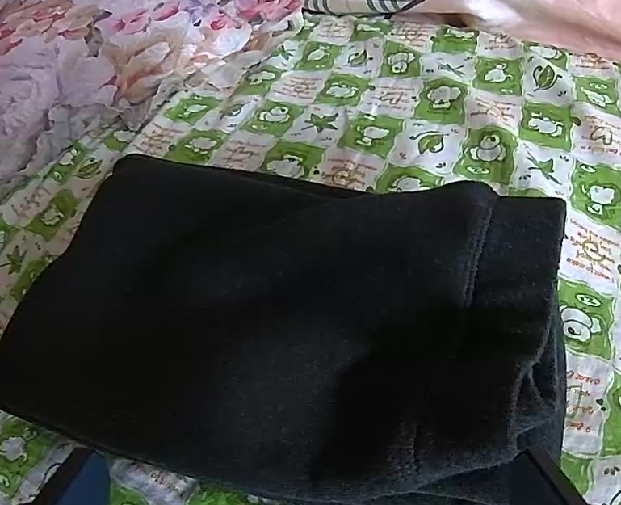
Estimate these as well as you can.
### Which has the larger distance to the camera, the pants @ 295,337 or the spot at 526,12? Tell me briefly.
The spot at 526,12 is further away.

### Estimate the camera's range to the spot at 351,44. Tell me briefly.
42.3 centimetres from the camera.

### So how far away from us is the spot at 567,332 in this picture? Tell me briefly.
The spot at 567,332 sits about 21.9 centimetres away.

